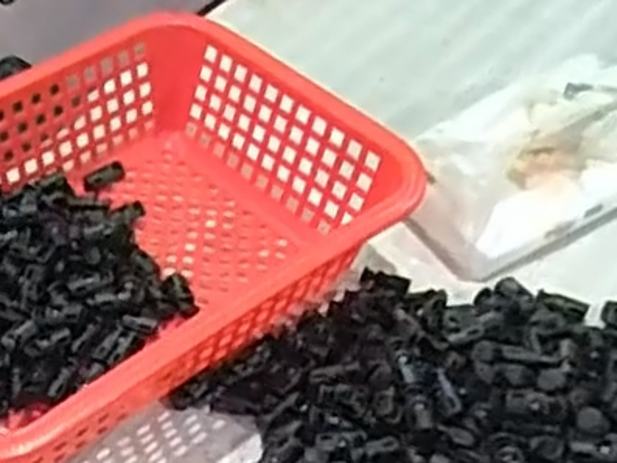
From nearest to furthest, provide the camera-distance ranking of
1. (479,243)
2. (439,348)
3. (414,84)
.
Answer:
(439,348), (479,243), (414,84)

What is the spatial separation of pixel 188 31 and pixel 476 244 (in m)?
0.21

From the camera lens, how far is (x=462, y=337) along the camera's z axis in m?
0.51

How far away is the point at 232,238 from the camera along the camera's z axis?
57.8 centimetres

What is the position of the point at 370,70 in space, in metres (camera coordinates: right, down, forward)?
(0.039, -0.109, 0.700)

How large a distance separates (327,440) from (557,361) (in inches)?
4.75

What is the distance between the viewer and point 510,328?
526mm

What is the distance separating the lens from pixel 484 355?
0.50 metres

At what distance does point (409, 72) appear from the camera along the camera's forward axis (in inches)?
27.87

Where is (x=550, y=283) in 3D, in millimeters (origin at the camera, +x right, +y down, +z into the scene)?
(130, 30, 579)

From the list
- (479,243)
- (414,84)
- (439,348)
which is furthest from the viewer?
(414,84)

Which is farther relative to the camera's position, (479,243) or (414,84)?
(414,84)

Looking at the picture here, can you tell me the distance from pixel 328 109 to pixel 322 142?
0.062ft

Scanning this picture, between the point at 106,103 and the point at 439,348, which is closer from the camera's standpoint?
the point at 439,348

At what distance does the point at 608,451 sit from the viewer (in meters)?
0.46

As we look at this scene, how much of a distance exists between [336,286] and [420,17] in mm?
284

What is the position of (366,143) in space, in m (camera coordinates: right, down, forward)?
(0.028, -0.047, 0.546)

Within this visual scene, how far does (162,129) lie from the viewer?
2.046ft

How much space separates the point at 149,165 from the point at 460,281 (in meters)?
0.20

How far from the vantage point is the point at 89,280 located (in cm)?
51.7

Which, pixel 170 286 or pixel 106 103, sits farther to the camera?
pixel 106 103

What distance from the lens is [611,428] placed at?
0.47 meters

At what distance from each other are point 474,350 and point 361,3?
34.9 centimetres
